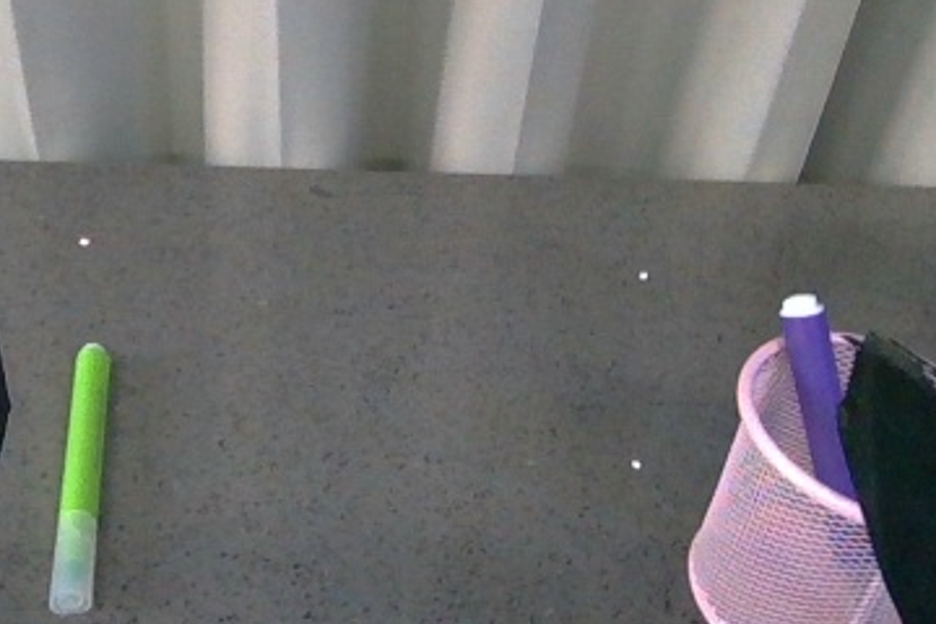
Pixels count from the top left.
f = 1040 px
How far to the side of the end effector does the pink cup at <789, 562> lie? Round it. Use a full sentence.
Lining my fingers up with the pink cup at <789, 562> takes a sideways move of 15 centimeters to the right.

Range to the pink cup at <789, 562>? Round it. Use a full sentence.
From the look of it, the pink cup at <789, 562> is 35 centimeters from the camera.

